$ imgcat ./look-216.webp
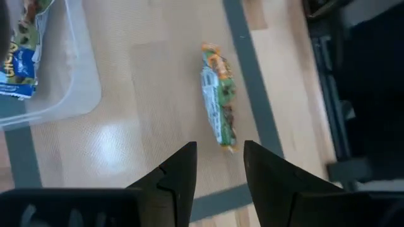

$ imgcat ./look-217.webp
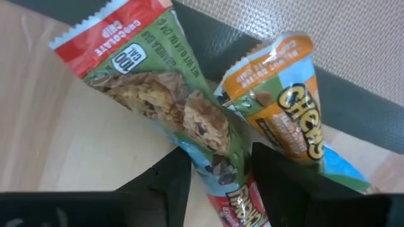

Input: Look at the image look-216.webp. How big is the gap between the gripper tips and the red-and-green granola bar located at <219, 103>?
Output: Around 12.8 cm.
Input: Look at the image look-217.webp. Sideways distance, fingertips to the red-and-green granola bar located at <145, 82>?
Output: 3.1 cm left.
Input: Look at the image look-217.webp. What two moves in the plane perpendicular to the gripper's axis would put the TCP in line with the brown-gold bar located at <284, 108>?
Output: 1.9 cm right, 3.2 cm up.
